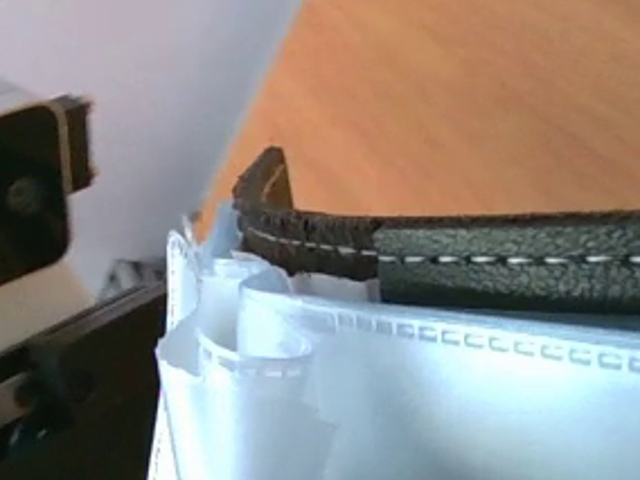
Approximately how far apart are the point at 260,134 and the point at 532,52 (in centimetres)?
20.9

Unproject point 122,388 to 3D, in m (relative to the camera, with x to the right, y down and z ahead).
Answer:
(-0.047, 0.035, 0.206)

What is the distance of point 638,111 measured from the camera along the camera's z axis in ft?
1.097

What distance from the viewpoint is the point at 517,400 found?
3.56 inches

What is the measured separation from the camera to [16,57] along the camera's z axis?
22.24 inches

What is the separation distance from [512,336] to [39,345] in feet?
0.453

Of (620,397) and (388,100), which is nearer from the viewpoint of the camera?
(620,397)

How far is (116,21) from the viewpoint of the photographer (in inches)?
22.79

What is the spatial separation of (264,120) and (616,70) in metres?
0.250

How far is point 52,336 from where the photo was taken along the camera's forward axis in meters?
0.200

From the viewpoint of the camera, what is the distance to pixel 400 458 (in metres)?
0.098

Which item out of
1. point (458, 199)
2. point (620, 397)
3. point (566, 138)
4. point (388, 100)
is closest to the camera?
point (620, 397)

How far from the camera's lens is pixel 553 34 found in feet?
1.229

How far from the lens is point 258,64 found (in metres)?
0.636

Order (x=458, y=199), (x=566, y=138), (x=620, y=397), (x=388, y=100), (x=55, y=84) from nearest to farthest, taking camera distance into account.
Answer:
(x=620, y=397) → (x=566, y=138) → (x=458, y=199) → (x=388, y=100) → (x=55, y=84)

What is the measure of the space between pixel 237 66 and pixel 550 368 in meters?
0.565

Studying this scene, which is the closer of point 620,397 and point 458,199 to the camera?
point 620,397

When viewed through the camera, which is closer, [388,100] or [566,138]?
[566,138]

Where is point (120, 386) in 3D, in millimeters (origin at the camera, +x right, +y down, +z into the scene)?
(-47, 35, 205)

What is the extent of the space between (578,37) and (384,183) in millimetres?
117

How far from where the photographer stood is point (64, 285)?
214 millimetres

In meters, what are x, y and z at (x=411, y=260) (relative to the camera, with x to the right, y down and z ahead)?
(0.009, 0.002, 0.092)

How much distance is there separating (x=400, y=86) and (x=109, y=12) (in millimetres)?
227
